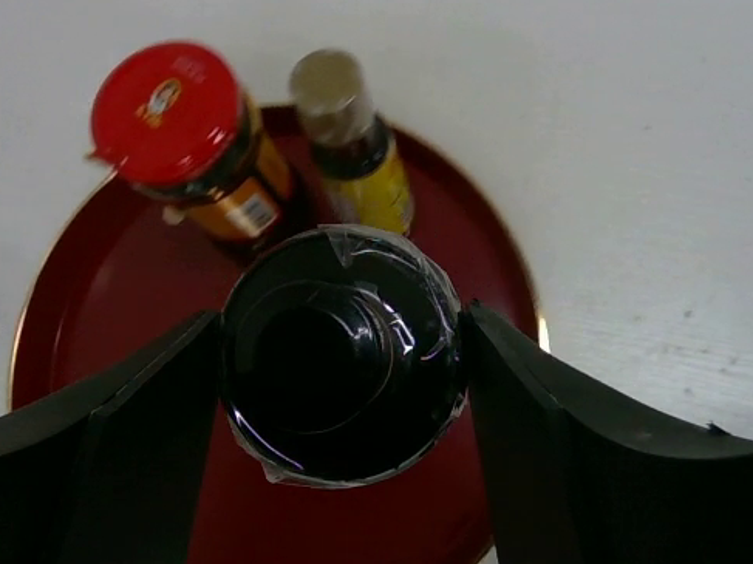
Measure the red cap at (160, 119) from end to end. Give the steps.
Physical size ≈ 6.3 cm
Edge pixels: (119, 172), (214, 53)
Size in the image = √((214 − 119)² + (172 − 53)²) = 152 px
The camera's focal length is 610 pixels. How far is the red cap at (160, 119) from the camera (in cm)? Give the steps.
Distance from the camera = focal length × physical size / size in the image = 610 × 6.3 / 152 = 25.3 cm
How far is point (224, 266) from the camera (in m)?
0.371
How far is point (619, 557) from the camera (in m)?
0.062
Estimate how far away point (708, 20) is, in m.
0.372
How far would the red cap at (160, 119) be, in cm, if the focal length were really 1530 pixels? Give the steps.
Distance from the camera = focal length × physical size / size in the image = 1530 × 6.3 / 152 = 63.4 cm
